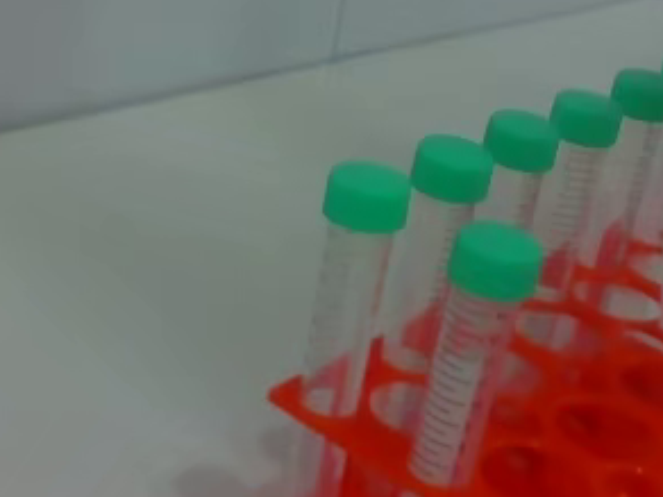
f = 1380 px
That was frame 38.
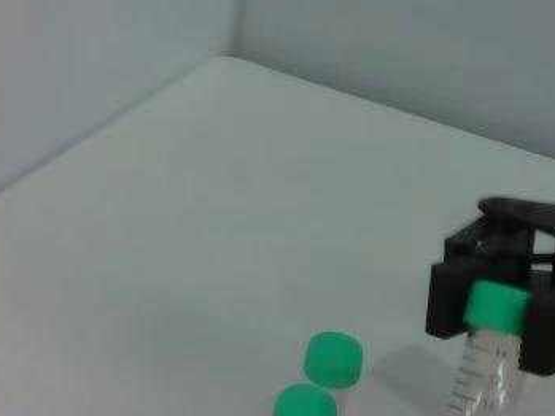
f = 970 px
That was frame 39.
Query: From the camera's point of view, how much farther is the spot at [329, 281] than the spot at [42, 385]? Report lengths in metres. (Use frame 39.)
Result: approximately 0.124 m
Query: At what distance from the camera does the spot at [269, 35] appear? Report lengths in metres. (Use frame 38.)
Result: approximately 0.712 m
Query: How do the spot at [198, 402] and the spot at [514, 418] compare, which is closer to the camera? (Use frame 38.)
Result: the spot at [514, 418]
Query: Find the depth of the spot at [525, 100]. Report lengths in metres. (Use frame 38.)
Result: approximately 0.765 m
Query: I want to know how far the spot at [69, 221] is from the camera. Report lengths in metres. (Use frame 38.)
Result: approximately 0.544 m
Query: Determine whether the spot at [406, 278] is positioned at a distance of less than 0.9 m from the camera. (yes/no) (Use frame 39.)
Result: yes
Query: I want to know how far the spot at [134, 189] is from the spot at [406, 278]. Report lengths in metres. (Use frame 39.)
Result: approximately 0.188 m
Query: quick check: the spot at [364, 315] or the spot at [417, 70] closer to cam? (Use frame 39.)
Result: the spot at [364, 315]
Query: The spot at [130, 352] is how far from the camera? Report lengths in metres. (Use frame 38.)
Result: approximately 0.468 m
